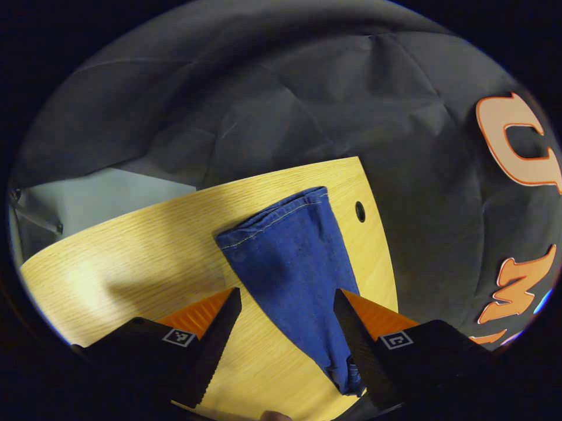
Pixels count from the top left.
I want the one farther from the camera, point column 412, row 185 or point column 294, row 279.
point column 412, row 185
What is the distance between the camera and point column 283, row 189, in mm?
about 265 millimeters
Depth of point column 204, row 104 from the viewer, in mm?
about 472 millimeters
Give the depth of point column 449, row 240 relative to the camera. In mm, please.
about 382 millimeters
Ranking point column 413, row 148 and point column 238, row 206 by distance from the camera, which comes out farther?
point column 413, row 148
